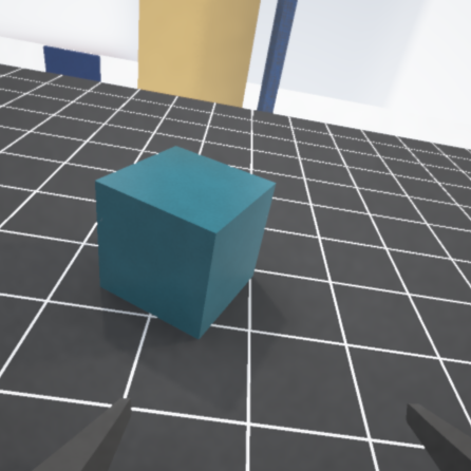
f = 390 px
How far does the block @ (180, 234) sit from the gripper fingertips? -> 0.056 m
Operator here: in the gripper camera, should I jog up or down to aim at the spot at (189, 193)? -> up
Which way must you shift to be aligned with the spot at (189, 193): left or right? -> left
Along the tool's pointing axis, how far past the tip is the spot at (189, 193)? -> 0.038 m
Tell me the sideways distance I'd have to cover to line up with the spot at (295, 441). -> 0.009 m right
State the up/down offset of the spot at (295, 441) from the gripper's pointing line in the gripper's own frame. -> 0.018 m down
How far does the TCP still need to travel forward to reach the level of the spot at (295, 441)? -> 0.013 m
